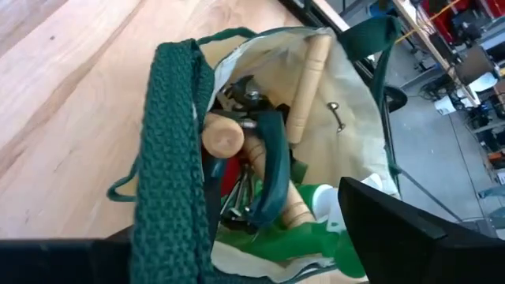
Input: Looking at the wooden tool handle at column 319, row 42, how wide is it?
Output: It's about 1.6 cm across.
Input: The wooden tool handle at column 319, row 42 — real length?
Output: About 9.2 cm, I think.
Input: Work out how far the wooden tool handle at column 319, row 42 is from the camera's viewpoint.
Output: The camera is 20.4 cm from the wooden tool handle at column 319, row 42.
